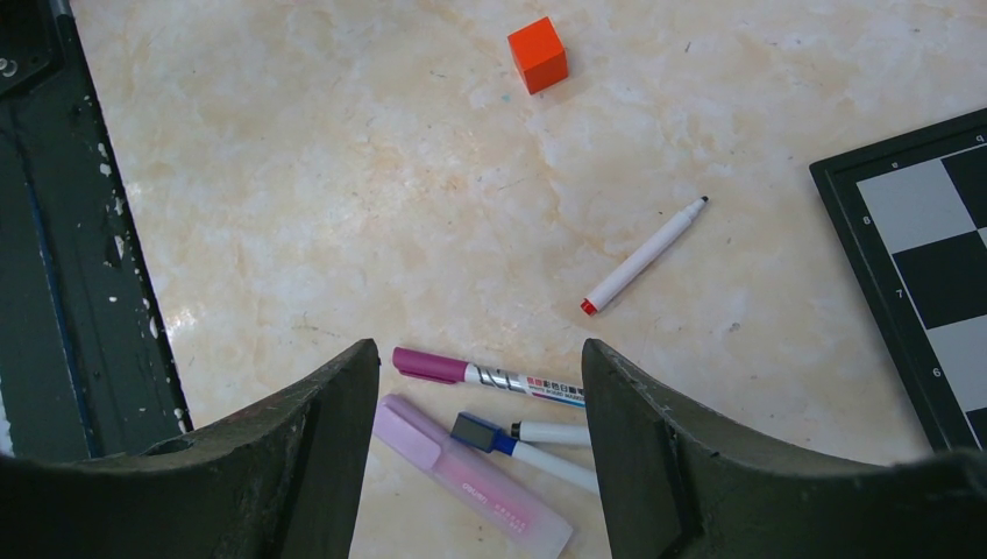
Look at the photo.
**Question for the scene: gripper goes 4.8 centimetres ahead in its facing direction — is the white pen at column 652, row 247 still beyond it?
Options: Yes | No**
Yes

**Determine the left-right offset of the white pen at column 652, row 247 from the fingertips.
Options: 8.6 centimetres right | 8.6 centimetres left**
8.6 centimetres right

**Project the fingertip-to-lilac highlighter vector onto the approach axis: how long is it?**
0.7 centimetres

